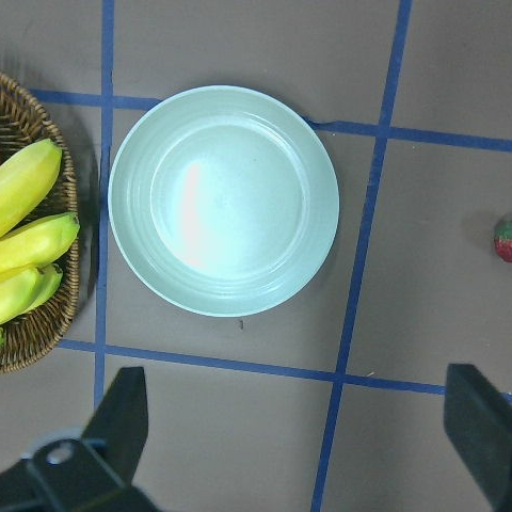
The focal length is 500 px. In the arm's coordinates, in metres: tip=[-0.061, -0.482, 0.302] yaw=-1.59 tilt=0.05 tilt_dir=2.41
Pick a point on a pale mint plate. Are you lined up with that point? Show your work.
Pale mint plate: at (223, 189)
Where the gripper would land: (289, 218)
Gap right in the picture ≈ -0.058 m
Gap up in the picture ≈ 0.027 m
Picture right, in the arm's axes = (cos(yaw), sin(yaw)) = (cos(-1.59), sin(-1.59)) = (-0.019, -1.000)
Picture up, in the arm's axes = (-sin(yaw), cos(yaw)) = (1.000, -0.019)
Move = gap right × picture right + gap up × picture up = -0.058 × (-0.019, -1.000) + 0.027 × (1.000, -0.019) = (0.028, 0.057) m
Target = tip + move = (-0.061, -0.482) + (0.028, 0.057) = (-0.033, -0.425) m
Distance to move = √(0.028² + 0.057²) = 0.064 m
Lined up (within 0.02 m)? 0.064 ≥ 0.02, so no
